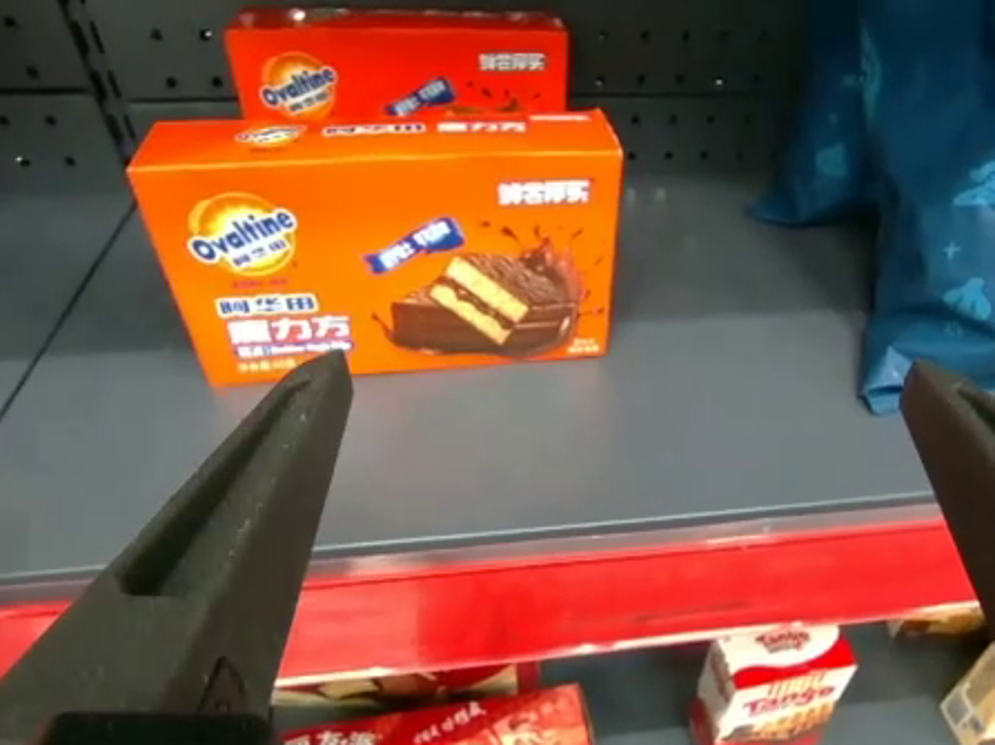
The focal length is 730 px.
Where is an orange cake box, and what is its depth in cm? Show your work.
Location: (401, 243)
Endpoints: (158, 253), (614, 243)
Span in pixels = sqrt((614 - 158)^2 + (253 - 243)^2) = 456 px
Real span: about 17.9 cm
Distance = focal length * real span / span in pixels = 730 * 17.9 / 456 = 28.7 cm
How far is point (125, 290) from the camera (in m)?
0.37
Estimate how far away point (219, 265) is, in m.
0.28
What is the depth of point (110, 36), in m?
0.40
